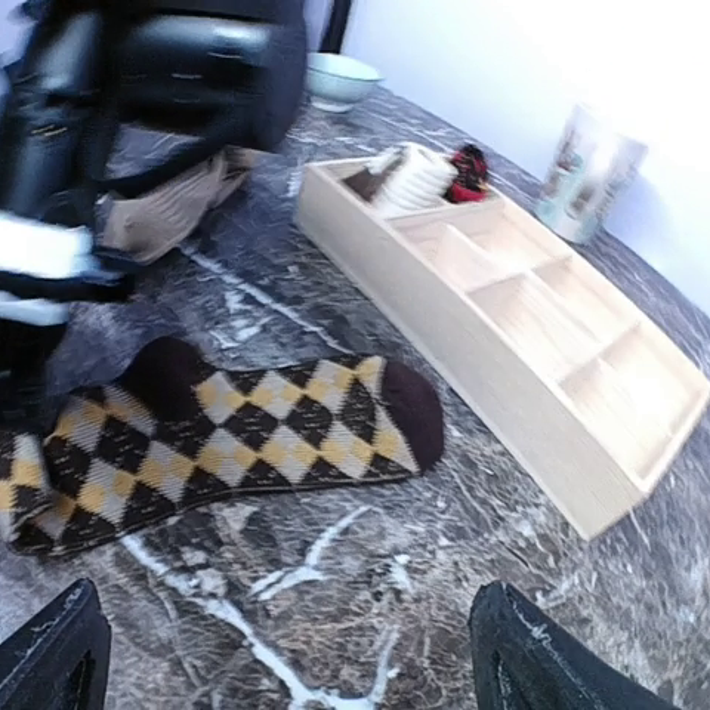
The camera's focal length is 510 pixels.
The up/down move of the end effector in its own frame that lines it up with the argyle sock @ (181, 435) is 5 cm down.
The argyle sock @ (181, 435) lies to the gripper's left.
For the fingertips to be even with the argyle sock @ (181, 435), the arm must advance 14 cm.
